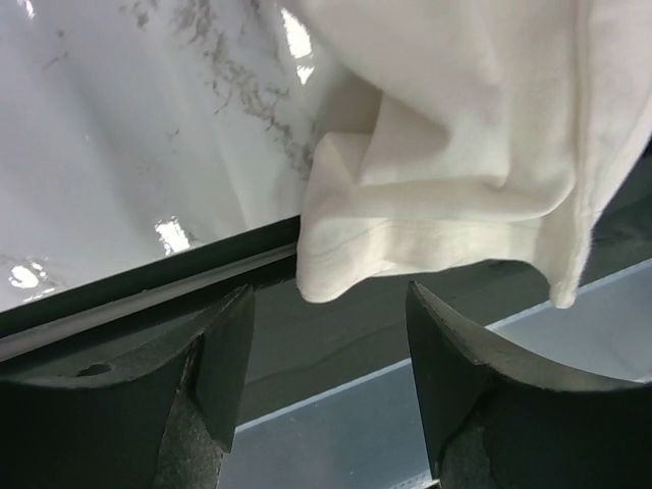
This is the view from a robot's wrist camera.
The spot at pixel (269, 326) appears at a camera distance of 20 cm.
Of the two, the spot at pixel (521, 151) and the spot at pixel (296, 387), the one nearest the camera is the spot at pixel (521, 151).
The spot at pixel (519, 446) has a depth from the camera of 6 cm.
The real-world distance between the spot at pixel (442, 397) and the spot at pixel (519, 446) is approximately 4 cm.
The spot at pixel (442, 397) lies at roughly 10 cm from the camera.
Looking through the camera, the spot at pixel (94, 46) is about 10 cm away.
Looking through the camera, the spot at pixel (215, 357) is about 10 cm away.
The estimated distance from the spot at pixel (94, 46) to the spot at pixel (296, 387) is 20 cm.
